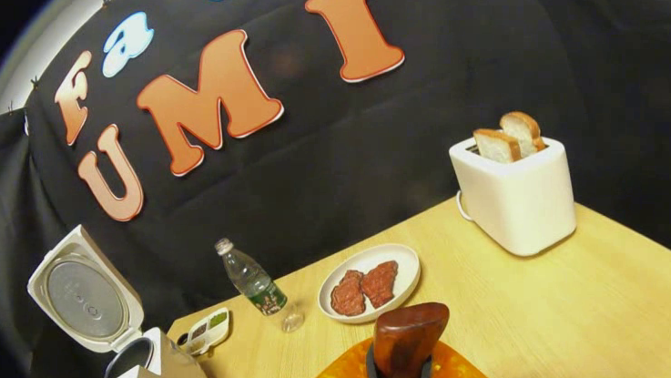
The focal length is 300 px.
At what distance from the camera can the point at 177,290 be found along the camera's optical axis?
874mm

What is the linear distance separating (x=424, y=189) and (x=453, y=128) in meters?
0.19

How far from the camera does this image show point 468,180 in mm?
419

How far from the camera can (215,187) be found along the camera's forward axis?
0.74 metres

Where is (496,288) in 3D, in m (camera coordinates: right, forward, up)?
(0.211, 0.324, -0.152)

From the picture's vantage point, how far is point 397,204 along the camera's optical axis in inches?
28.94

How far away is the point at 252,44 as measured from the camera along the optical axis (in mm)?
625

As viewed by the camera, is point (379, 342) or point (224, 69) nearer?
point (379, 342)

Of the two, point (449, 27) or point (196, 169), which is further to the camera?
point (196, 169)

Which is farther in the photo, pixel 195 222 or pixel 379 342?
pixel 195 222

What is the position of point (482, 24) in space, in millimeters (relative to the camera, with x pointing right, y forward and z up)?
(344, 568, 500)

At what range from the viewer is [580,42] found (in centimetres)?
45.0

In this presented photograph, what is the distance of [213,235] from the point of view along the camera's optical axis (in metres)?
0.79

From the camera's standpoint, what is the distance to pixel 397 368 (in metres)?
0.09

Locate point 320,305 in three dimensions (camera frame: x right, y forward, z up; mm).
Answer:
(-33, 475, -230)

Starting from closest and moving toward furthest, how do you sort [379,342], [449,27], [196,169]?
1. [379,342]
2. [449,27]
3. [196,169]

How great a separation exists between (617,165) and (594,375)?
690 millimetres

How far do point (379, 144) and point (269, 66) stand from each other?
1.163 ft

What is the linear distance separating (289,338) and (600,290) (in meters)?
0.51

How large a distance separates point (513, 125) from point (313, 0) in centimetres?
59.6

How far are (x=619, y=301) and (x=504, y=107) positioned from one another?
61.8cm

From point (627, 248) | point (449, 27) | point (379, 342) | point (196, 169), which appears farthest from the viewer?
point (196, 169)

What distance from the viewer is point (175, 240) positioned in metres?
0.80
